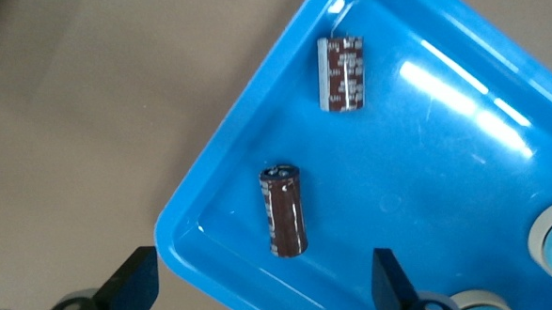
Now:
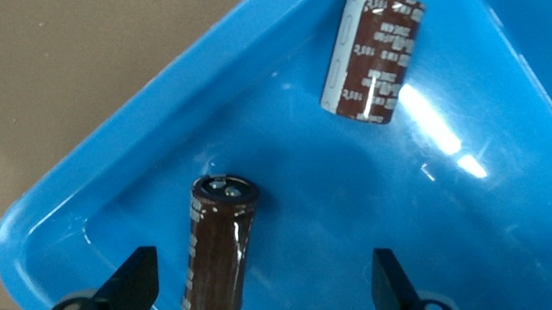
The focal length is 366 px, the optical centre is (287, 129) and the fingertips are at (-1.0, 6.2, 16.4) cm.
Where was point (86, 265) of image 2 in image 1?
[204, 244]
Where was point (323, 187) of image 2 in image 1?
[336, 156]
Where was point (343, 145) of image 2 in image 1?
[341, 128]
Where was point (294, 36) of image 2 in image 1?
[294, 73]
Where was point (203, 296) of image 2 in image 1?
[283, 240]
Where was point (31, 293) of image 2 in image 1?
[182, 264]
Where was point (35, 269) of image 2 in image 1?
[180, 250]
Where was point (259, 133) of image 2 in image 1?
[289, 135]
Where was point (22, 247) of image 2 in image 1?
[170, 238]
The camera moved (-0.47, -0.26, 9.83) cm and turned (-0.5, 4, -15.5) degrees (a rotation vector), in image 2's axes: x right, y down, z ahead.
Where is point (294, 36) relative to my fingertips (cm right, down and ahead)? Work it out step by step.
In image 1: (294, 73)
Lens distortion: small
With the camera's turn undone = (294, 73) rotated by (0.5, -4, 15.5) degrees = (284, 70)
Disparity in y = 70 - 36 = 34 px
Pixels from centre = 70 - 129 = -59 px
Depth = (focal length · move down - pixels from centre · move ahead) / disparity = (366 · (-0.26) - (-59) · 9.83) / 34 = (-95.16 - (-579.97)) / 34 = 484.81 / 34 = 14.3 cm
Right of the camera = (x - centre x) · depth / focal length = (294 - 287) · 14.3 / 366 = 0.3 cm
Down from the camera = (y - centre y) · depth / focal length = (36 - 129) · 14.3 / 366 = -3.6 cm
From the fingertips = (right, down, depth) - fingertips = (0.3, -3.6, 14.3) - (-1.0, 6.2, 16.4) = (1.3, -9.8, -2.1) cm
Between the fingers? no
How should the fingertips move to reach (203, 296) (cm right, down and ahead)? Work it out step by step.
In image 1: (283, 240)
Lens distortion: small
With the camera's turn undone = (283, 240) rotated by (0.5, -4, 15.5) degrees = (228, 229)
Disparity in y = 229 - 296 = -67 px
Pixels from centre = 229 - 129 = 100 px
Depth = (focal length · move down - pixels from centre · move ahead) / disparity = (366 · (-0.26) - 100 · 9.83) / (-67) = (-95.16 - 983) / (-67) = -1078.16 / (-67) = 16.1 cm
Right of the camera = (x - centre x) · depth / focal length = (203 - 287) · 16.1 / 366 = -3.7 cm
Down from the camera = (y - centre y) · depth / focal length = (296 - 129) · 16.1 / 366 = 7.3 cm
From the fingertips = (right, down, depth) - fingertips = (-3.7, 7.3, 16.1) - (-1.0, 6.2, 16.4) = (-2.7, 1.1, -0.3) cm
Between the fingers? maybe
